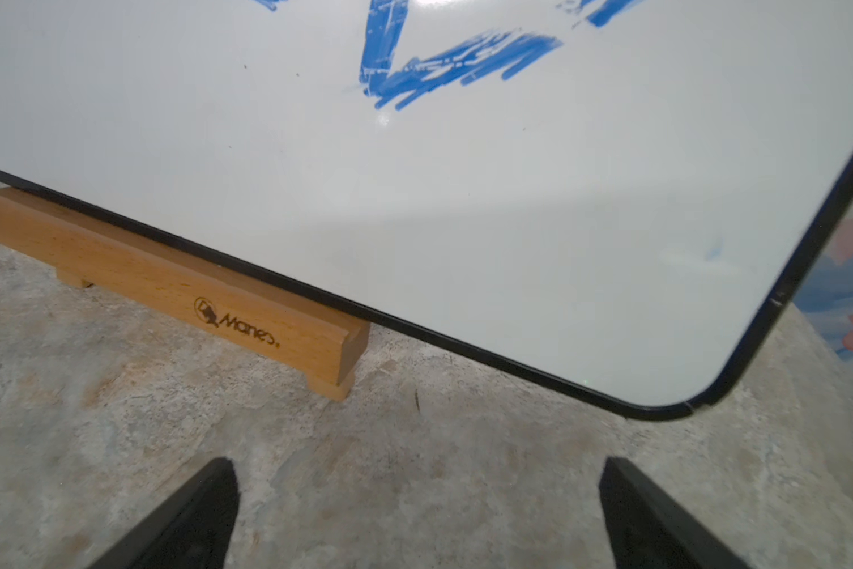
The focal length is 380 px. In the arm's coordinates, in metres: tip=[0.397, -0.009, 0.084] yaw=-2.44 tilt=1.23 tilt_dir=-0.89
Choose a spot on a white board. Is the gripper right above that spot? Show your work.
White board: pixel (572, 212)
Spot straight below the gripper: (416, 540)
Error right in the image ≈ 0.043 m
Error up in the image ≈ 0.062 m
Image right, in the arm's axes = (cos(yaw), sin(yaw)) = (cos(-2.44), sin(-2.44)) = (-0.764, -0.645)
Image up, in the arm's axes = (-sin(yaw), cos(yaw)) = (0.645, -0.764)
Move = error right × image right + error up × image up = 0.043 × (-0.764, -0.645) + 0.062 × (0.645, -0.764) = (0.007, -0.075) m
Target = tip + move = (0.397, -0.009) + (0.007, -0.075) = (0.404, -0.084) m
Distance to move = √(0.007² + (-0.075)²) = 0.075 m
Lined up (within 0.02 m)? 0.075 ≥ 0.02, so no
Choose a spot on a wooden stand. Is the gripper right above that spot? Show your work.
Wooden stand: pixel (266, 319)
Spot straight below the gripper: (416, 540)
Error right in the image ≈ -0.057 m
Error up in the image ≈ 0.051 m
Image right, in the arm's axes = (cos(yaw), sin(yaw)) = (cos(-2.44), sin(-2.44)) = (-0.764, -0.645)
Image up, in the arm's axes = (-sin(yaw), cos(yaw)) = (0.645, -0.764)
Move = error right × image right + error up × image up = -0.057 × (-0.764, -0.645) + 0.051 × (0.645, -0.764) = (0.076, -0.002) m
Target = tip + move = (0.397, -0.009) + (0.076, -0.002) = (0.473, -0.011) m
Distance to move = √(0.076² + (-0.002)²) = 0.076 m
Lined up (within 0.02 m)? 0.076 ≥ 0.02, so no
